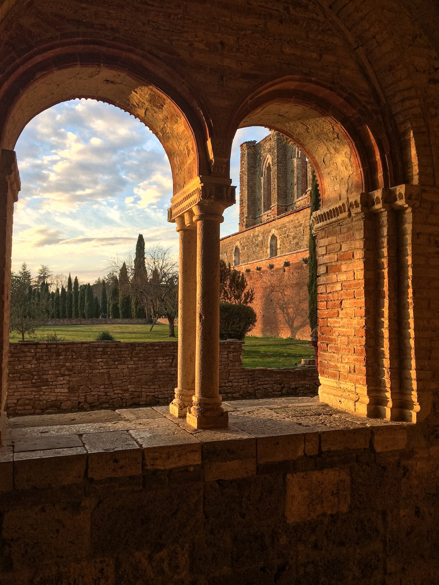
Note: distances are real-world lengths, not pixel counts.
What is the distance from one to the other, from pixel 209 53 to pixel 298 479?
3391mm

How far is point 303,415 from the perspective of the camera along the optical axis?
3.86 metres

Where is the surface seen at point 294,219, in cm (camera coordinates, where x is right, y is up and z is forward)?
(396, 390, 2375)

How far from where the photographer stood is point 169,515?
2961 mm

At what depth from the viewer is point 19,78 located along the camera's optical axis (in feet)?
10.3

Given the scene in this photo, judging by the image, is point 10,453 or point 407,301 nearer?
point 10,453

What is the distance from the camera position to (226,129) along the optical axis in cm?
364

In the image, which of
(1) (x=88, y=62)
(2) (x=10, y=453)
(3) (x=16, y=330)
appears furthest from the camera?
(3) (x=16, y=330)

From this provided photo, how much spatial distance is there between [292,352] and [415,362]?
12.3m

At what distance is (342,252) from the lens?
4277 mm

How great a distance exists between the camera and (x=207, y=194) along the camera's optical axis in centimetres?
353

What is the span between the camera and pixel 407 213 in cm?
386

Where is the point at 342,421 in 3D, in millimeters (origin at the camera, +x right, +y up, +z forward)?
(1016, -1070, 3697)

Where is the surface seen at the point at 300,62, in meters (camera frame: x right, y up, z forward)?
(0.71, 2.01, 3.89)

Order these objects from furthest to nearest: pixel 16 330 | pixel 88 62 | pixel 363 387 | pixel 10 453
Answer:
pixel 16 330 > pixel 363 387 > pixel 88 62 > pixel 10 453

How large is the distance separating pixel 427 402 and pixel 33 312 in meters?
14.7

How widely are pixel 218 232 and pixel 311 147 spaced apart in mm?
1713

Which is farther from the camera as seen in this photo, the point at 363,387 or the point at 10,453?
the point at 363,387

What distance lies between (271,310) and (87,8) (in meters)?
21.1

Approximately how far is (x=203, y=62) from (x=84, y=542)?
3567 millimetres

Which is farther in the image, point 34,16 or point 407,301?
point 407,301

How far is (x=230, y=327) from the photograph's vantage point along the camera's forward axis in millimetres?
15070

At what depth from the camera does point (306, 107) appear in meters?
4.09
